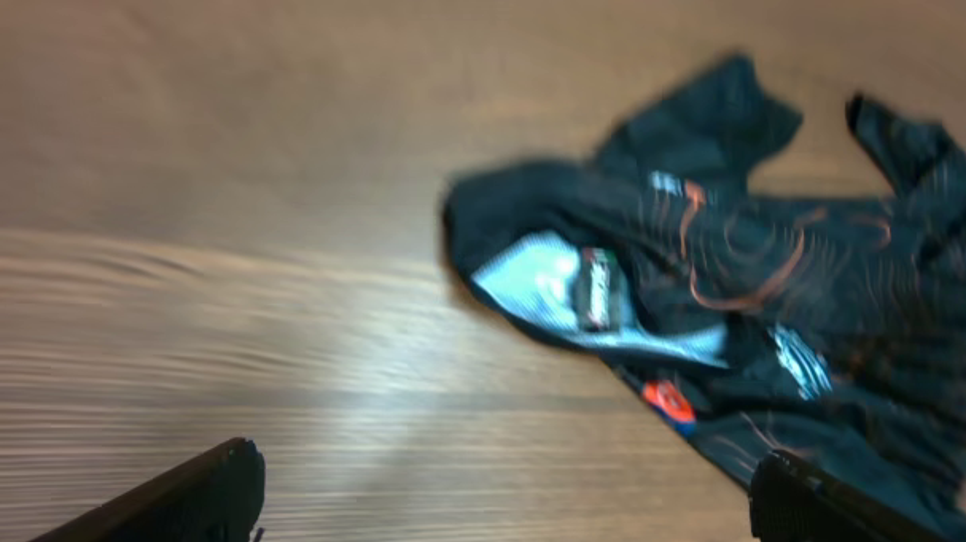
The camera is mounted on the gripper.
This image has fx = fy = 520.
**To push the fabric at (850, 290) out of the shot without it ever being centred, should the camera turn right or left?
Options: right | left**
left

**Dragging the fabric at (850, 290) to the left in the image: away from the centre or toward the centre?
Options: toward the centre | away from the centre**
toward the centre

